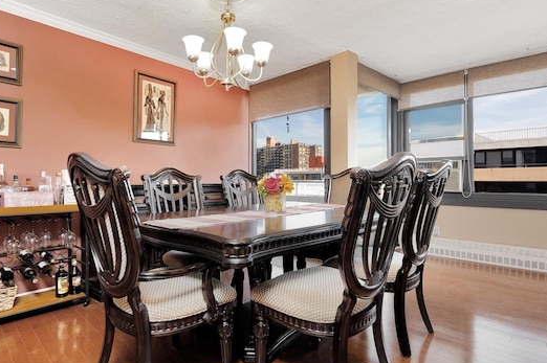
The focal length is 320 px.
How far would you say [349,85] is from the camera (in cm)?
366

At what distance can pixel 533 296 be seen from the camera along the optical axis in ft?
9.50

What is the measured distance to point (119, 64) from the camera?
3214 millimetres

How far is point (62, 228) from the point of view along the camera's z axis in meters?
2.76

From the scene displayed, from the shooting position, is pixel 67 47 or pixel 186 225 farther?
pixel 67 47

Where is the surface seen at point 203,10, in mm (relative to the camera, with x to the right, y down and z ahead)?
(-600, -1460, 2688)

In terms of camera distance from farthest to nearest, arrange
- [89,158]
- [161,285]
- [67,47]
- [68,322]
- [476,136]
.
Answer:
1. [476,136]
2. [67,47]
3. [68,322]
4. [161,285]
5. [89,158]

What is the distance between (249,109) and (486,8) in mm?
2914

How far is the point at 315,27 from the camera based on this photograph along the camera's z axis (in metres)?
3.07

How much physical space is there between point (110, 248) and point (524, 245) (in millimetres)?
4287

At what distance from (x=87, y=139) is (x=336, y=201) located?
8.78 feet

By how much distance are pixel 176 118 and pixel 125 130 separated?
672mm

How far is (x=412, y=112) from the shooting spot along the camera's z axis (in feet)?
15.6

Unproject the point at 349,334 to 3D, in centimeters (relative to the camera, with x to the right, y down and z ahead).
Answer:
(31, 64, 139)

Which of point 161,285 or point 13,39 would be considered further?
point 13,39

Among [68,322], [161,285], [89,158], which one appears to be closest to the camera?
[89,158]

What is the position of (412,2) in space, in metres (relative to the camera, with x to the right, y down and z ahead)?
(1.12, -1.46, 2.67)

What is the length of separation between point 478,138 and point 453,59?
107 centimetres

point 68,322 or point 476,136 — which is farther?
point 476,136

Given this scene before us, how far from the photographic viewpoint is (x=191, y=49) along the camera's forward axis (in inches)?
89.1

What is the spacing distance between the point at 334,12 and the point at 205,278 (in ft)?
8.12

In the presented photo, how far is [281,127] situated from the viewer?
4683 millimetres

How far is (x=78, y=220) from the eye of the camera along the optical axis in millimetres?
2886
